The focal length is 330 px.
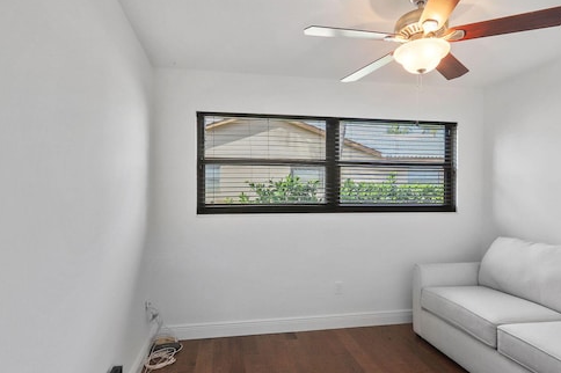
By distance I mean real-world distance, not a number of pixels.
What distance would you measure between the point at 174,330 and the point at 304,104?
2.37 m

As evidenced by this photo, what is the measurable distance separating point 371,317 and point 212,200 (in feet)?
6.30

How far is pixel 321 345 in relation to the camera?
2807 mm

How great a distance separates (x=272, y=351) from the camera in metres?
2.71

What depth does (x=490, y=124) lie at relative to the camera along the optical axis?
336 centimetres

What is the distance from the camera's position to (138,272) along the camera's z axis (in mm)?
2509

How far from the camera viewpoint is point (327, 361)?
8.32ft

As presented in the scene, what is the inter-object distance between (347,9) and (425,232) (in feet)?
7.60

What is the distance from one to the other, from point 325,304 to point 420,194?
1.50m

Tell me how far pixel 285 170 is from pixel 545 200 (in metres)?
2.27

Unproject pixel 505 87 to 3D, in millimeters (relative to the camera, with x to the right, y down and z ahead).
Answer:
(2189, -959, 3174)

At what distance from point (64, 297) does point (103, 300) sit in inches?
18.8

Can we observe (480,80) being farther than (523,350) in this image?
Yes

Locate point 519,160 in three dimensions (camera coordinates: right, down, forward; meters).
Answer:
(2.22, -0.24, 3.02)

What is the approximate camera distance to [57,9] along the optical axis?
1246 mm

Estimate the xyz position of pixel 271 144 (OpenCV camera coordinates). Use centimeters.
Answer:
(-8, -40, 317)

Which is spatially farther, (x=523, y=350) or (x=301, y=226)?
(x=301, y=226)

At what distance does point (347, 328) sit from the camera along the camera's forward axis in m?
3.15

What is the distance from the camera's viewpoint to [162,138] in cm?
295

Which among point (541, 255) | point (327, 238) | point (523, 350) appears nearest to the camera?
point (523, 350)

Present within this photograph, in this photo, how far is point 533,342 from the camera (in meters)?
1.81

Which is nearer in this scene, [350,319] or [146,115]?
[146,115]

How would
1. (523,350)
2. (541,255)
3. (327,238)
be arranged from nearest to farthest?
(523,350) → (541,255) → (327,238)
